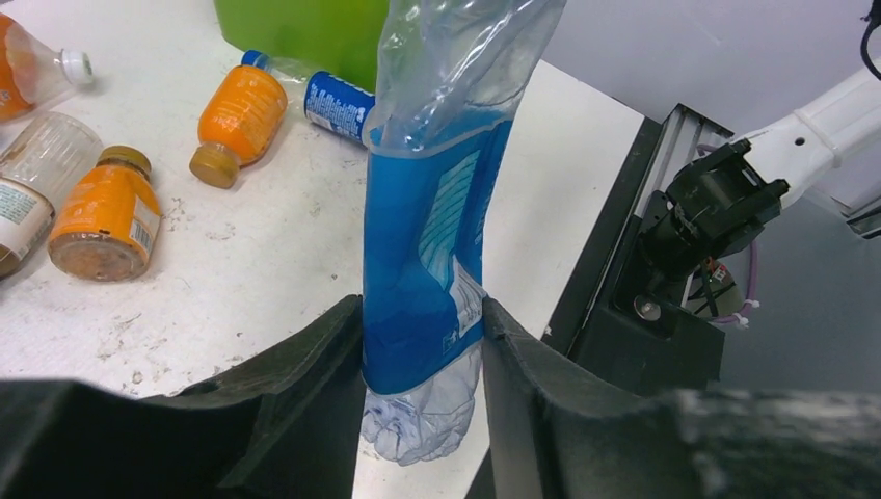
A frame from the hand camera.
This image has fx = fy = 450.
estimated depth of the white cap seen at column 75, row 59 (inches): 17.1
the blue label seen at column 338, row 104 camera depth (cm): 46.1
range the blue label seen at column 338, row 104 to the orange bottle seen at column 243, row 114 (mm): 92
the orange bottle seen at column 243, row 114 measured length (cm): 12.3
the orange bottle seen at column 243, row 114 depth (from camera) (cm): 42.3
